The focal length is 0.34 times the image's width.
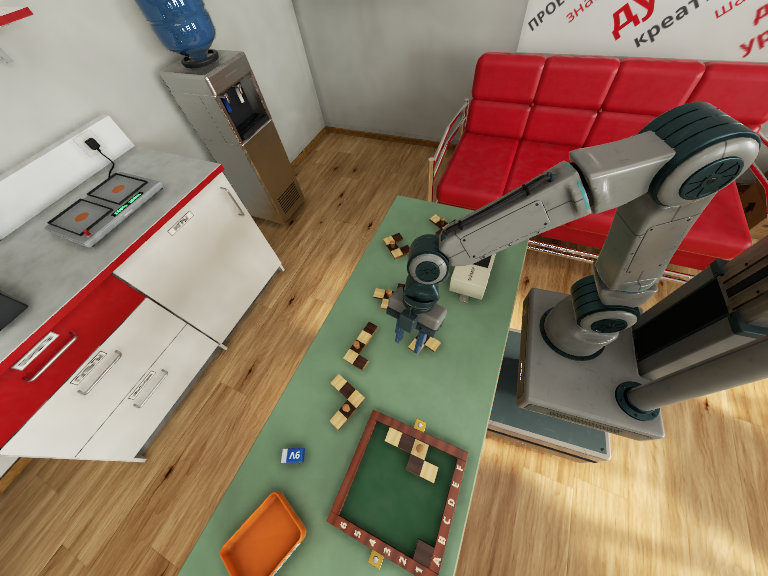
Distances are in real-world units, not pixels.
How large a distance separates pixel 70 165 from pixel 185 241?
595mm

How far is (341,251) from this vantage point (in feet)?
6.478

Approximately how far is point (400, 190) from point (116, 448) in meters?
2.181

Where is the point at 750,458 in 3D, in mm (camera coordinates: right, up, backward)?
(1475, -686, -1156)

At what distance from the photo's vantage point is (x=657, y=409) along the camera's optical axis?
0.670 meters

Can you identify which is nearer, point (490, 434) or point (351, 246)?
point (490, 434)

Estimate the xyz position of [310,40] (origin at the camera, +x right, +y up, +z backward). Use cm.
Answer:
(-57.0, 192.1, -222.9)

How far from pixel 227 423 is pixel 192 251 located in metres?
0.855

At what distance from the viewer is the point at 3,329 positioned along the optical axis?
87.7 cm

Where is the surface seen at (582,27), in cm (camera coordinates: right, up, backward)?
(110.6, 145.1, -160.0)

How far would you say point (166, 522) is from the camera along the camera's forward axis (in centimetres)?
123.6

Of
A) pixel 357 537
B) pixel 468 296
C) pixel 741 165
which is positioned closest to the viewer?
pixel 741 165

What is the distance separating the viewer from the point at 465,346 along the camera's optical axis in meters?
0.724

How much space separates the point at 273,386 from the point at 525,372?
4.103 ft

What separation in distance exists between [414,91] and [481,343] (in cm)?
224.0

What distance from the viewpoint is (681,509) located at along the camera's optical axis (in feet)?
3.592

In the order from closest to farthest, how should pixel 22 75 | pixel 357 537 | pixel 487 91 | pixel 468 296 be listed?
pixel 357 537, pixel 468 296, pixel 22 75, pixel 487 91

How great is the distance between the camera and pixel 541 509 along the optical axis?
1.136m

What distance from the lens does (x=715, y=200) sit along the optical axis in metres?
1.329

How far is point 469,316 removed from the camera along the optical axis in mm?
767

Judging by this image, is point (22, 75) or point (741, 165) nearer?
point (741, 165)

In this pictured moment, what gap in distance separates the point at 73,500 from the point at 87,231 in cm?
126.8
